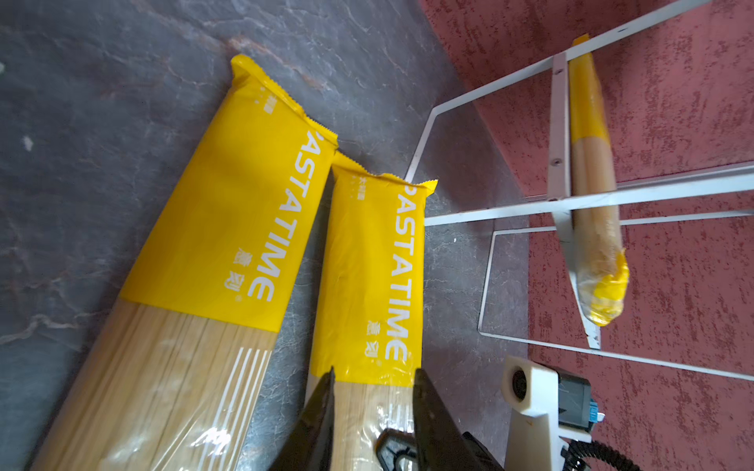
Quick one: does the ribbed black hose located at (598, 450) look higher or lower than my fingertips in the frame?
lower
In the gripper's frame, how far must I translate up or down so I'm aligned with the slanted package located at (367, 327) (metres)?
down 0.055
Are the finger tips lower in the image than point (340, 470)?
no
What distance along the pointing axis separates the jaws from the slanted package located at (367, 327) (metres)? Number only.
0.079
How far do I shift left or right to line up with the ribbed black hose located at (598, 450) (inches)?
right 5.9
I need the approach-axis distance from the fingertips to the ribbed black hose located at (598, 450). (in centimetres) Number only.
3.4
